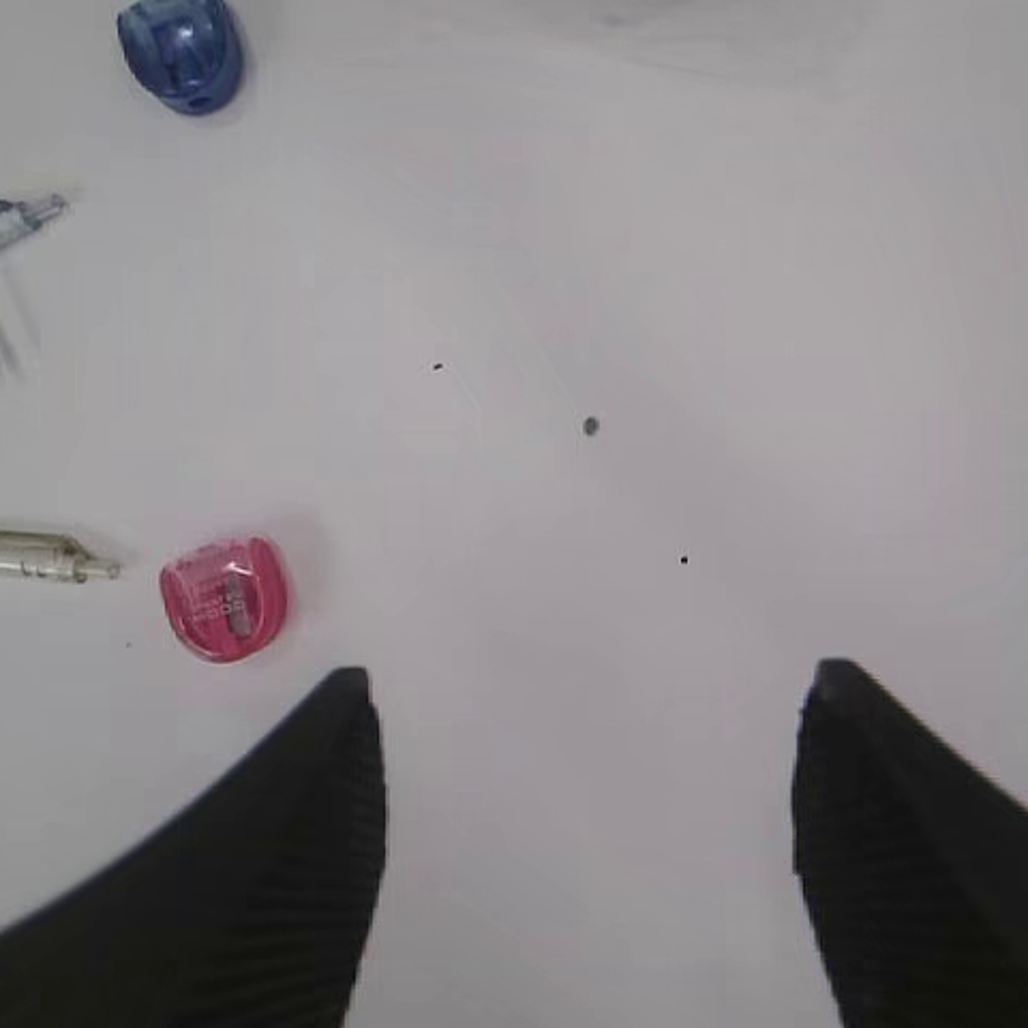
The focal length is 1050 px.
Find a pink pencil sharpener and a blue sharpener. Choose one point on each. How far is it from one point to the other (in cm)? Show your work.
Pink pencil sharpener: at (225, 594), depth ≈ 36.0 cm
Blue sharpener: at (183, 48), depth ≈ 36.3 cm
Gap across the image ≈ 18.8 cm
Depth gap = 36.3 - 36.0 = 0.3 cm
Distance = √(gap across the image² + depth gap²) = √(18.8² + 0.3²) = 18.8 cm
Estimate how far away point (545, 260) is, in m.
0.38
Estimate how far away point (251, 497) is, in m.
0.38
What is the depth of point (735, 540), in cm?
37.5
